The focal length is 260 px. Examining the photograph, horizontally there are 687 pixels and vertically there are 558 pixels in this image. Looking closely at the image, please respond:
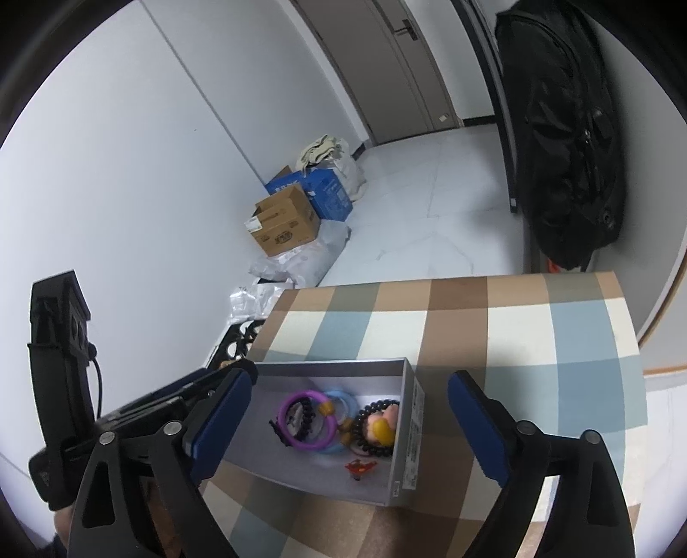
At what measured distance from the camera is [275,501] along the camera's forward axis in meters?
0.18

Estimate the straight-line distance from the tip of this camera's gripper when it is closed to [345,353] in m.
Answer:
0.15

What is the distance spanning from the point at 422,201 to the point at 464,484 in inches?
49.14

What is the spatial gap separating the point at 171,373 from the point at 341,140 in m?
1.47

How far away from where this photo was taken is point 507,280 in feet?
0.78

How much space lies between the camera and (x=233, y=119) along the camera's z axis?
40.17 inches

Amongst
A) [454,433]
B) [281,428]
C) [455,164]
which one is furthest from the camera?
[455,164]

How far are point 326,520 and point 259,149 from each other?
4.903ft

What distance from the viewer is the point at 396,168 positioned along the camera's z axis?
161.9 centimetres

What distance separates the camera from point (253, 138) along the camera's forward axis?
1.16m

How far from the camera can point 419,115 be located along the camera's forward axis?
182.9 cm

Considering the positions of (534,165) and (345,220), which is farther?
(345,220)

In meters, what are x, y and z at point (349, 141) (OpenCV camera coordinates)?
(-0.007, -1.357, 2.002)

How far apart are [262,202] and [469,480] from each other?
1.26 m

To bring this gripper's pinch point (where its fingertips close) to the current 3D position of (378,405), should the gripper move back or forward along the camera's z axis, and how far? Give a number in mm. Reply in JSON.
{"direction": "forward", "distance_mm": 75}

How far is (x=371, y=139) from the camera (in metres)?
2.16

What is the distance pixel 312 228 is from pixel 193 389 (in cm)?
105.8

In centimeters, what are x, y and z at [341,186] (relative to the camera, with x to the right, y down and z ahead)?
(-4.6, -60.5, 133.6)

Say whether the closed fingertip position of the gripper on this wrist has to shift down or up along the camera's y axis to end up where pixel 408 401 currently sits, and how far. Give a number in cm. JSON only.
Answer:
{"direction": "down", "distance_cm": 2.9}

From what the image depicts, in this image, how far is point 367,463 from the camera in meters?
0.17

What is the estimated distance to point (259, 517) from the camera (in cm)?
17.3

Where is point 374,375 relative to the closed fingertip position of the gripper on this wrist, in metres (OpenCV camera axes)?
(0.017, 0.021, 0.064)

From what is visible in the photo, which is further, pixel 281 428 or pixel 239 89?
pixel 239 89

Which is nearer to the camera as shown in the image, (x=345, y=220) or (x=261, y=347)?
(x=261, y=347)

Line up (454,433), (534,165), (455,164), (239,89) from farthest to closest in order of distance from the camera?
(455,164) → (239,89) → (534,165) → (454,433)

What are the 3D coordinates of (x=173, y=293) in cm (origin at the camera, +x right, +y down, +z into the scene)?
(-67.8, -1.9, 85.7)

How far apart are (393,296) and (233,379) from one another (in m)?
0.23
